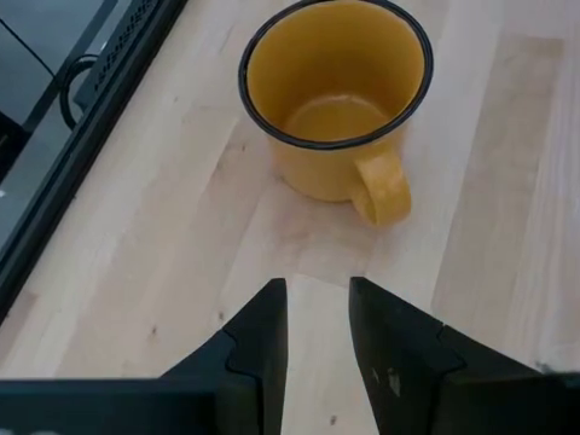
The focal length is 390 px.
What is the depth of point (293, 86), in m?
0.293
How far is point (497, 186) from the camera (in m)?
0.284
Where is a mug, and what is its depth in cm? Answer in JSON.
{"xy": [336, 70], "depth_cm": 29.4}
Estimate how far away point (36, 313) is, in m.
0.311
